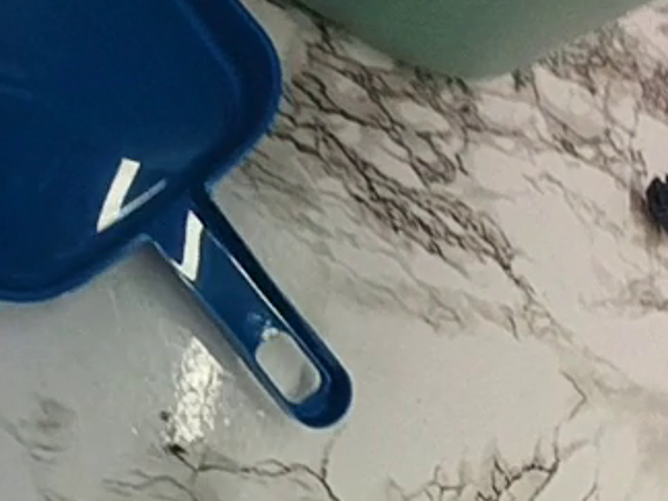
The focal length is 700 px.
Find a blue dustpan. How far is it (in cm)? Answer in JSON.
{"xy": [46, 106], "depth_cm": 19.9}
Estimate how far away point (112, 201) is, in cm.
20.2
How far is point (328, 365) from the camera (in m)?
0.199
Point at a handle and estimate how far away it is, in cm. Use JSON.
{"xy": [207, 250], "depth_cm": 19.3}
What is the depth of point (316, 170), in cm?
22.2
